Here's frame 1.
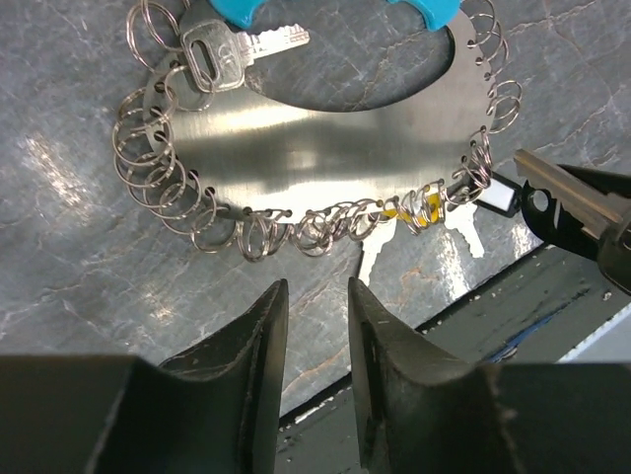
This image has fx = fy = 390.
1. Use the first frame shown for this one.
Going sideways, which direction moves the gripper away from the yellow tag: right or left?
left
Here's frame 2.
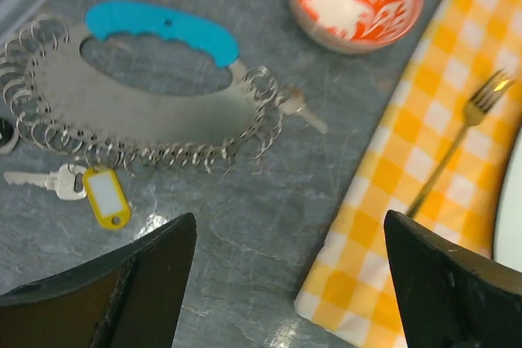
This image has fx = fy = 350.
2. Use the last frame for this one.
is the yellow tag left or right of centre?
left
